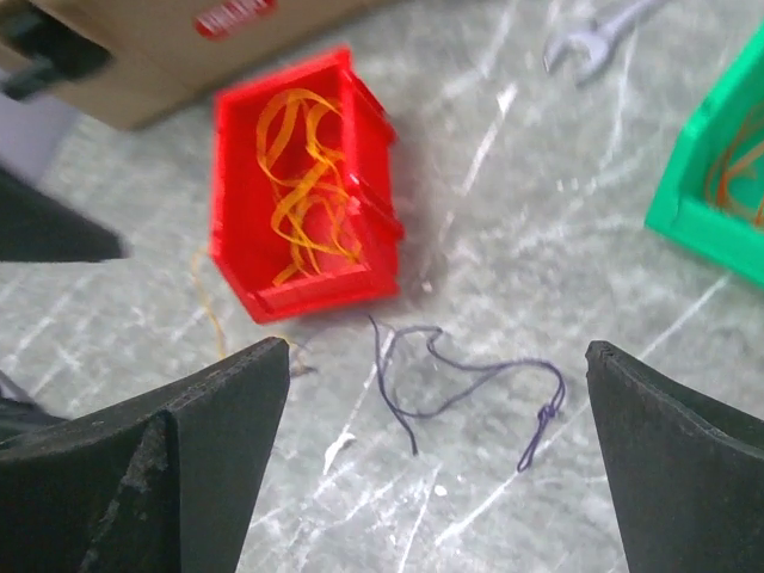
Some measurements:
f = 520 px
<question>For my lab report, what is the width of the red plastic bin seen at <250, 251> in cm?</question>
<answer>12.9 cm</answer>
<question>I'd like the real length of the red plastic bin seen at <250, 251>, please. Use cm.</question>
<answer>18.5 cm</answer>
